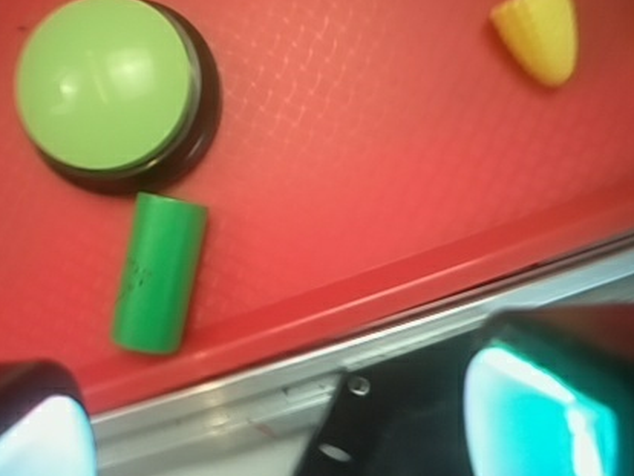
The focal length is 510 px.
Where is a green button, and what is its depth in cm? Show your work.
Pixel: (104, 66)
Endpoints: (17, 83), (195, 83)
Size in the image = 195 - 17 = 178 px
Real size ≈ 7.3 cm
Distance from the camera = focal length * real size / size in the image = 510 * 7.3 / 178 = 20.9 cm
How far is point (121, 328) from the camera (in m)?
0.199
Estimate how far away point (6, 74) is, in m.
0.235
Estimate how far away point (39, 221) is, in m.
0.229
